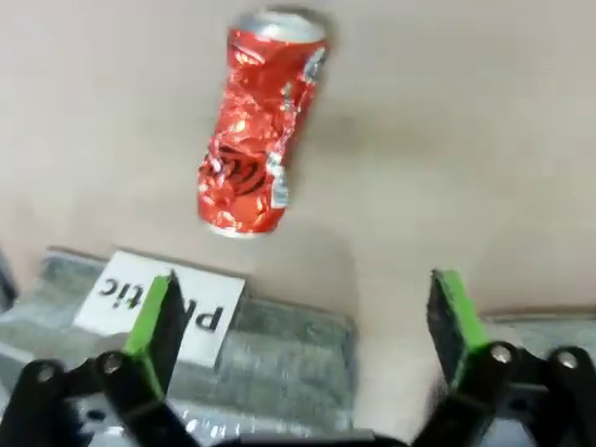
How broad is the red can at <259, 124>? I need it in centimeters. 4.8 centimeters
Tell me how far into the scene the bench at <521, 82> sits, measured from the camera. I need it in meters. 0.242 meters
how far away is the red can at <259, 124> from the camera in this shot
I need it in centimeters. 24.7 centimeters
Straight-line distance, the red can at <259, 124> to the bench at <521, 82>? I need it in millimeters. 156 millimeters
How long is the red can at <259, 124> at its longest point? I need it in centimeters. 13.0 centimeters
